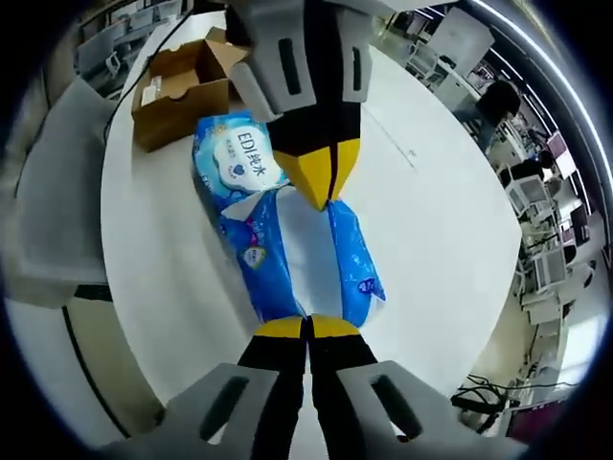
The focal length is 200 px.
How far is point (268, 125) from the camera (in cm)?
8.3
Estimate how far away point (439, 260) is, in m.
0.298
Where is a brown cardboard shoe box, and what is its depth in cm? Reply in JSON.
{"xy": [194, 88], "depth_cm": 20.1}
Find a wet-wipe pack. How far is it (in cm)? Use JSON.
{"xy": [275, 246], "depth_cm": 12.8}
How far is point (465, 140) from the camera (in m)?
0.557
